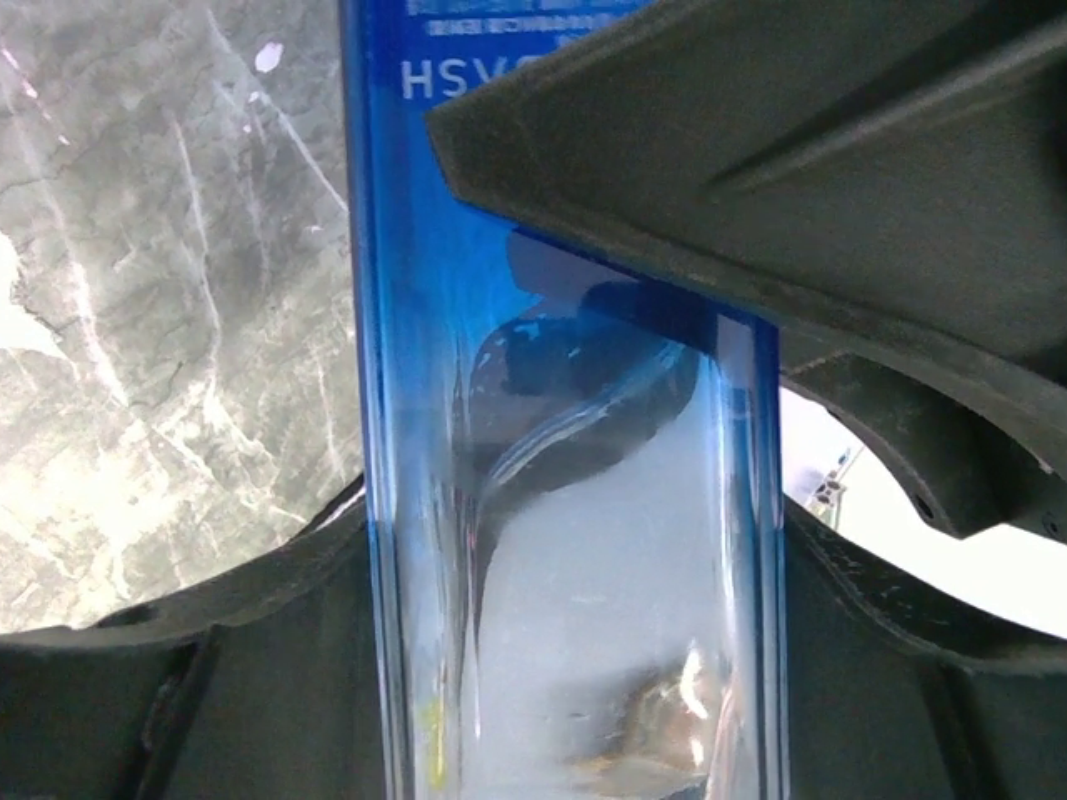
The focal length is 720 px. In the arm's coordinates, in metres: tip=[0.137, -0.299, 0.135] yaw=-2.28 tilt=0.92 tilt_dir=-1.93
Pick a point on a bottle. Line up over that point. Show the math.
Bottle: at (569, 384)
Going straight down, the gripper lands at: (279, 309)
Error right in the image ≈ -0.027 m, after correcting for the viewing angle (in raw pixels, the point is right of the landing spot)
Error up in the image ≈ 0.048 m, after correcting for the viewing angle (in raw pixels, the point is below the landing spot)
Image right, in the arm's axes = (cos(yaw), sin(yaw)) = (cos(-2.28), sin(-2.28)) = (-0.651, -0.759)
Image up, in the arm's axes = (-sin(yaw), cos(yaw)) = (0.759, -0.651)
Move = error right · image right + error up · image up = -0.027 · (-0.651, -0.759) + 0.048 · (0.759, -0.651) = (0.054, -0.011) m
Goal = tip + move = (0.137, -0.299) + (0.054, -0.011) = (0.191, -0.310) m
Distance to move = √(0.054² + (-0.011)²) = 0.055 m
Lined up already (within 0.02 m)? 0.055 ≥ 0.02, so no
